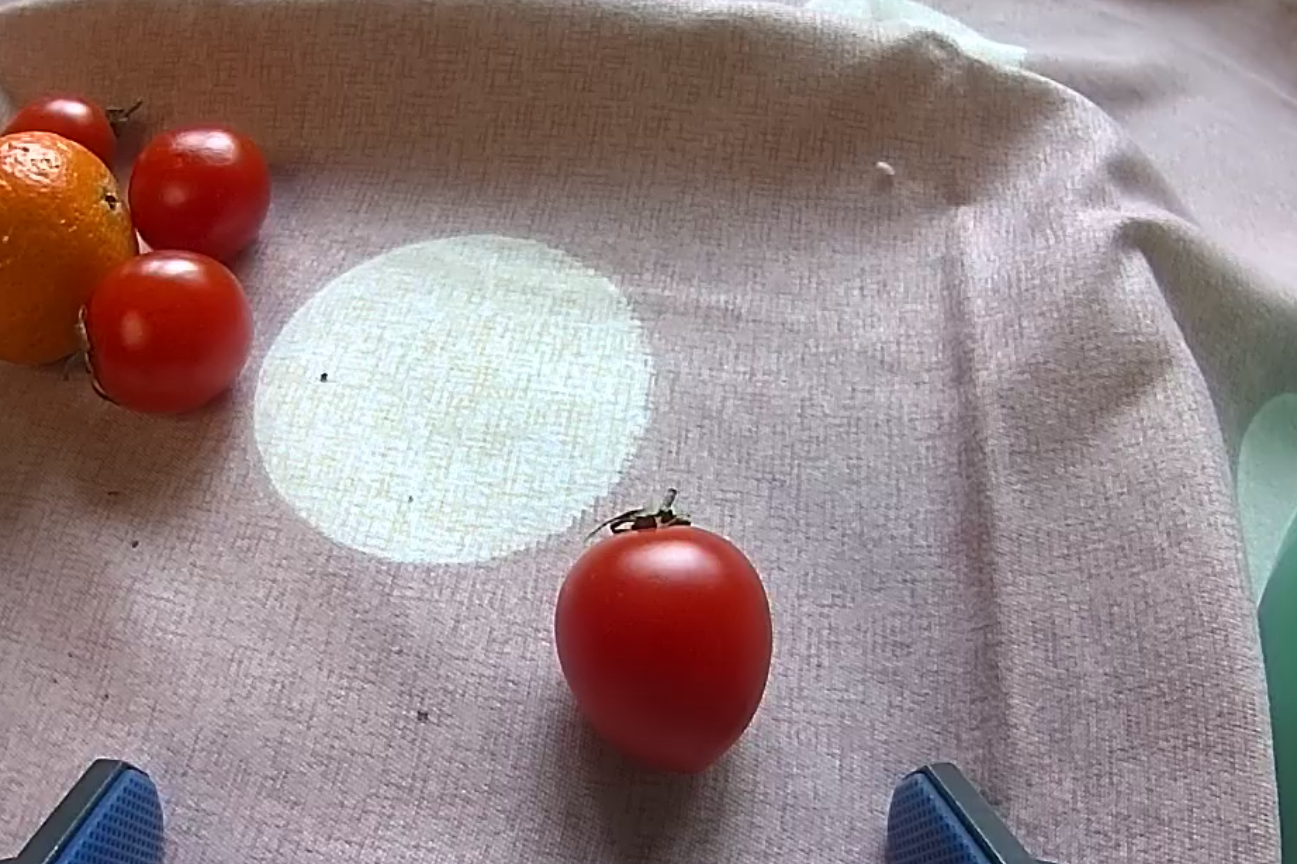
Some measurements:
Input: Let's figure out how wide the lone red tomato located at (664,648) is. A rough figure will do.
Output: 3 cm.
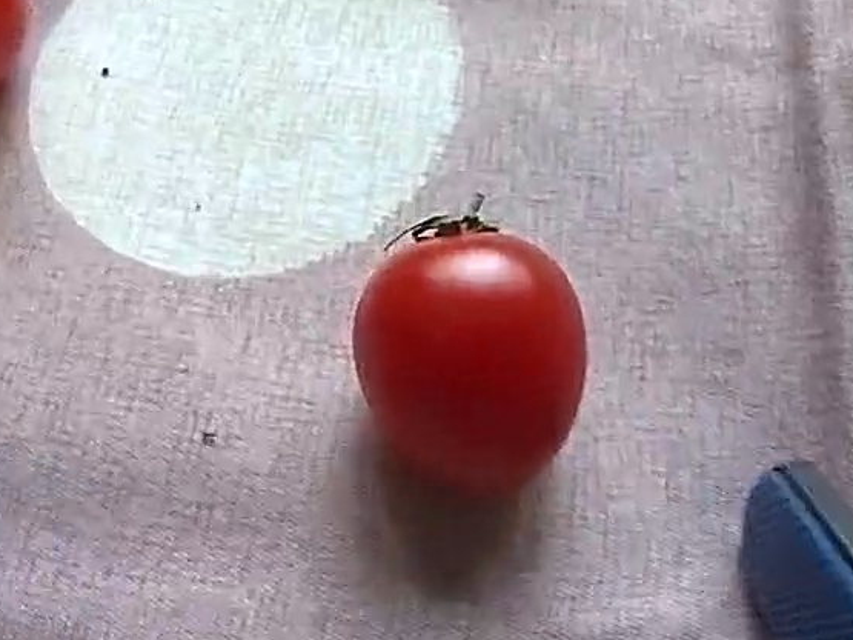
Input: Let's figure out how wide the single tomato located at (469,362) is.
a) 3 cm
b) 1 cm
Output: a) 3 cm
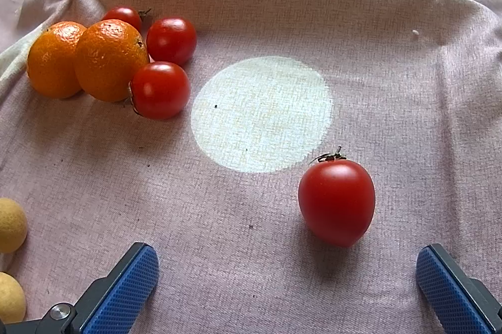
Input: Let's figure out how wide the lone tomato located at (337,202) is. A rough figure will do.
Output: 3 cm.
